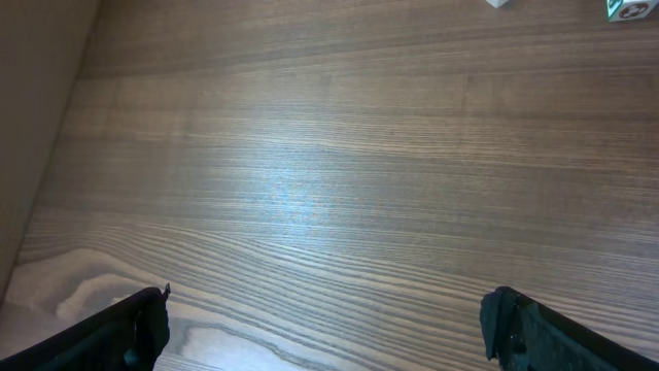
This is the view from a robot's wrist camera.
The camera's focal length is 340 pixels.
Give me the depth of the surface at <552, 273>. around 0.32 m
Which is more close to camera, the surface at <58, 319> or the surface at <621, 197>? the surface at <621, 197>
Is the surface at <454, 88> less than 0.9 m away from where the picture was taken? yes
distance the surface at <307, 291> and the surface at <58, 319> around 0.37 m
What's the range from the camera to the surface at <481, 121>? around 0.36 m
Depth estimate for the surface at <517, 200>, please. around 0.34 m
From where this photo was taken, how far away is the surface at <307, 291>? around 0.38 m
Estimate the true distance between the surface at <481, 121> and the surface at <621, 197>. around 0.15 m
